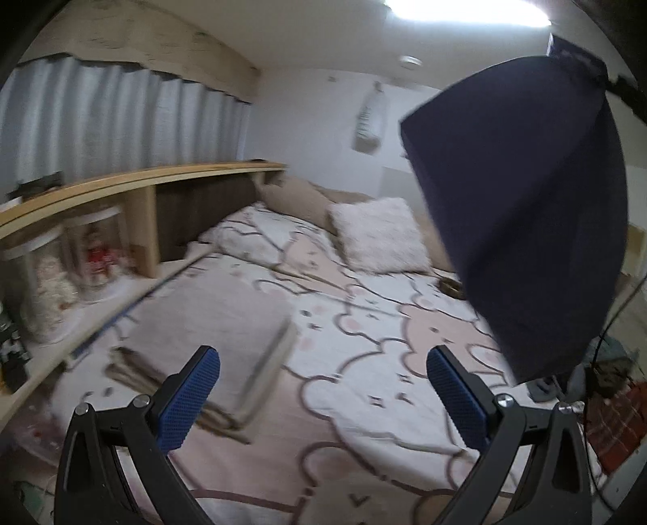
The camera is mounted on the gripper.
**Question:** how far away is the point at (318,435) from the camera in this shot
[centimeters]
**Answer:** Approximately 32.5 cm.

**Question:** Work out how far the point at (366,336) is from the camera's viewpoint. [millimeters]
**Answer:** The camera is 593 mm from the point at (366,336).

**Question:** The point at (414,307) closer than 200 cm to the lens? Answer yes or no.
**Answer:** Yes

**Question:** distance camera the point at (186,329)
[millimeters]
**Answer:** Estimated at 363 mm.

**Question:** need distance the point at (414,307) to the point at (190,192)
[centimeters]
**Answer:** Somewhere around 78.9 cm.

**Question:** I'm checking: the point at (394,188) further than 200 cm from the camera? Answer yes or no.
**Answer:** No

